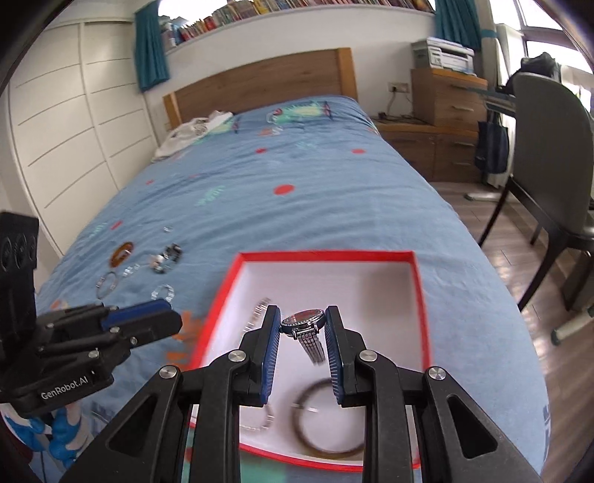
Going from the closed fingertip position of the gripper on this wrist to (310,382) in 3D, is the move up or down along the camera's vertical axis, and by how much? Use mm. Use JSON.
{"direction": "down", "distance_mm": 82}

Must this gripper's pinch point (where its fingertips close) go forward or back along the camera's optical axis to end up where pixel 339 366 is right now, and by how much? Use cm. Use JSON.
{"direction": "back", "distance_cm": 5.3}

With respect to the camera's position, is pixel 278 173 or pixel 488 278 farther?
pixel 278 173

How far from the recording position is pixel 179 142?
4.079 ft

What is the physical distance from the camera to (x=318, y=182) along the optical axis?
479 mm

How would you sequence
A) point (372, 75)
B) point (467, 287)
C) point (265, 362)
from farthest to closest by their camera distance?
point (372, 75)
point (467, 287)
point (265, 362)

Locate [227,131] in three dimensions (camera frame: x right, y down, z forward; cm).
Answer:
(-46.0, -74.3, 120.7)

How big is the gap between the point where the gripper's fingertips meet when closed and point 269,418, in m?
0.12

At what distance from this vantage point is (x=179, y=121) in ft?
4.99

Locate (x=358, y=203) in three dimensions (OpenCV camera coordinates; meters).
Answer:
(0.097, -0.085, 0.381)

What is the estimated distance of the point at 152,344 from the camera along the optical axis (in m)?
0.23

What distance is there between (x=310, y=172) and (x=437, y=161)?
128.7 cm

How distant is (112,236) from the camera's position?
483 millimetres

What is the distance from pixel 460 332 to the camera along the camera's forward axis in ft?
0.60

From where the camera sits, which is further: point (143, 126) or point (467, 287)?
point (143, 126)

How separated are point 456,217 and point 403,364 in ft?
1.01

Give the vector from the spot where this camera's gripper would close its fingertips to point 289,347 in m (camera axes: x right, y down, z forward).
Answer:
(-0.015, 0.059, 0.087)

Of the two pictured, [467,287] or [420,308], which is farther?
[467,287]

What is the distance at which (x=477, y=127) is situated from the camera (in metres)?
1.07

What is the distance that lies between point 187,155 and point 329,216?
105.3 cm

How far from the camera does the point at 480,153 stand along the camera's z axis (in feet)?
3.30

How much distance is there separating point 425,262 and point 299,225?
0.650 feet

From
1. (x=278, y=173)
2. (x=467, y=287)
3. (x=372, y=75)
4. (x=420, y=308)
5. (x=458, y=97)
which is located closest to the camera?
(x=420, y=308)

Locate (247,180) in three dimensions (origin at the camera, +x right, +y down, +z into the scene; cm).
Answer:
(-14.5, -19.0, 56.5)

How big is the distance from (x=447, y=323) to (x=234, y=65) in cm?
195.5

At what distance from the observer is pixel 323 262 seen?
0.26m

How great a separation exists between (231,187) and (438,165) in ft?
4.77
